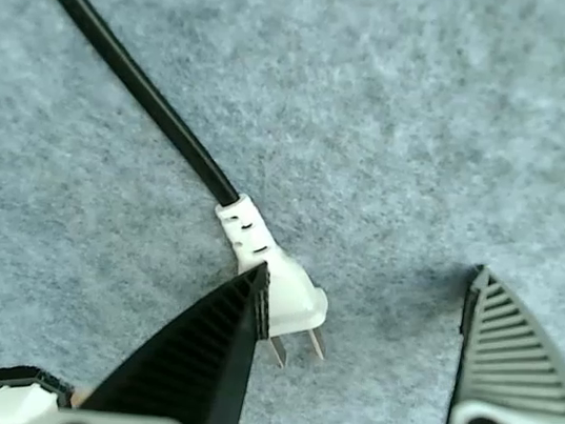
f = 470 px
Between pixel (395, 385) and the plug at (287, 294), the one that comes first in depth is the plug at (287, 294).
In the depth comparison of pixel (109, 74) and pixel (111, 294), the closer one is pixel (109, 74).
Measured from the camera, pixel (491, 261) is 111 mm away.
